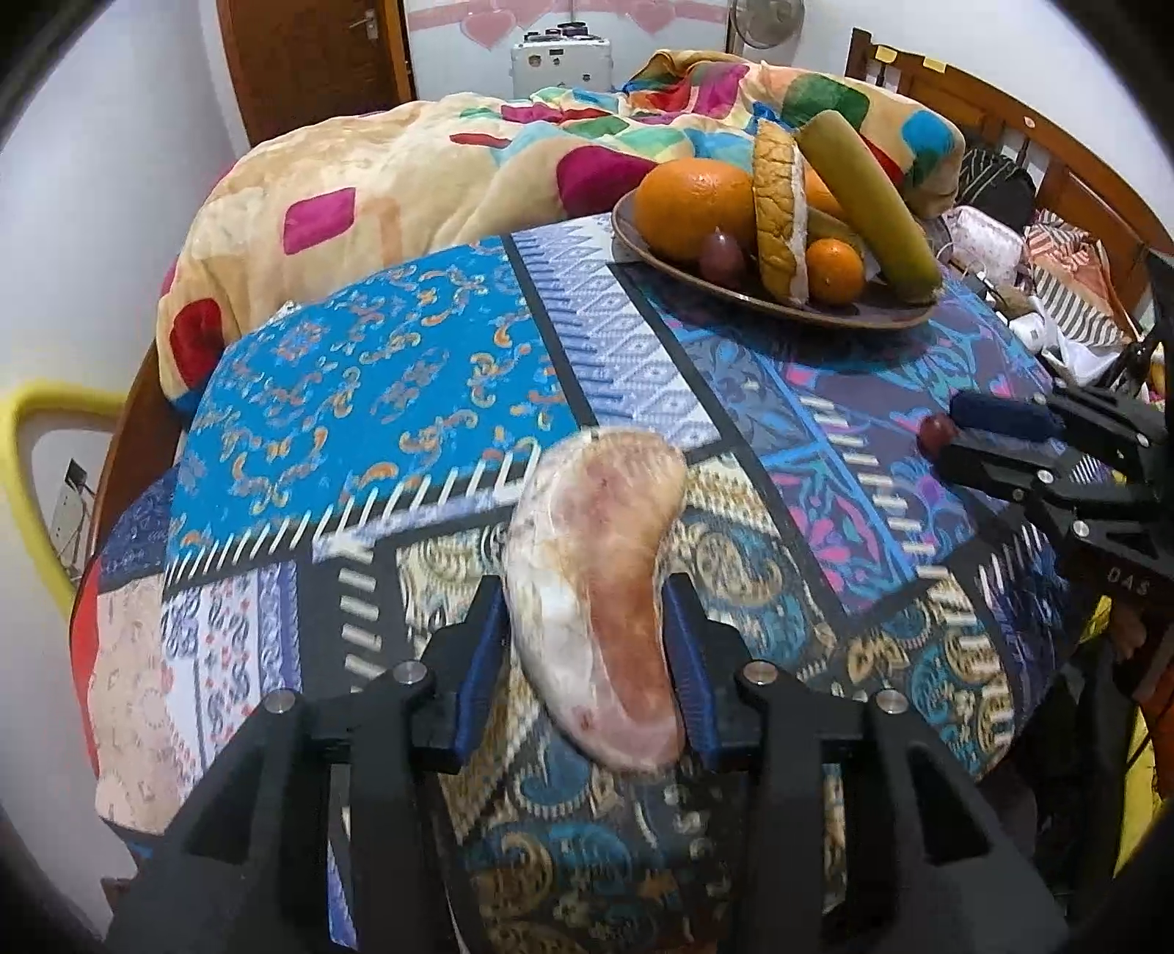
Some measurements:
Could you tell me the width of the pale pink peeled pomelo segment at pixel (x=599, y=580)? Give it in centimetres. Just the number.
3.6
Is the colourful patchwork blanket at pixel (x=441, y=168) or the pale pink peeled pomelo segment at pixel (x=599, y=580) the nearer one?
pale pink peeled pomelo segment
